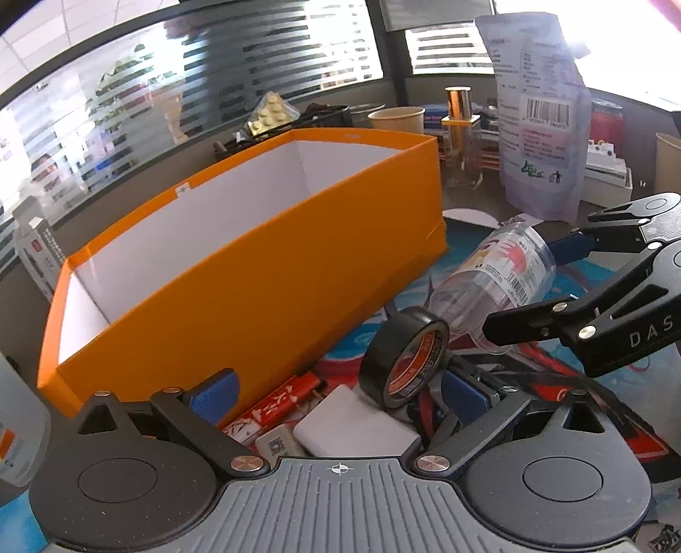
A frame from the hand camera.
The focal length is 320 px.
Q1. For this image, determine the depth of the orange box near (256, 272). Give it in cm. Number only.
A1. 14.6

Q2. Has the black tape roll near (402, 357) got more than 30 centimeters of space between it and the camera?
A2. No.

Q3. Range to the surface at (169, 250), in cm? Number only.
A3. 28.8

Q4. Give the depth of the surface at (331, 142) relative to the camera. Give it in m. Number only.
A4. 0.292

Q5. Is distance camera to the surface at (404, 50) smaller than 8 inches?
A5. No.

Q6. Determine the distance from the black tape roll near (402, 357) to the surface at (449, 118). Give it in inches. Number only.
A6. 12.0

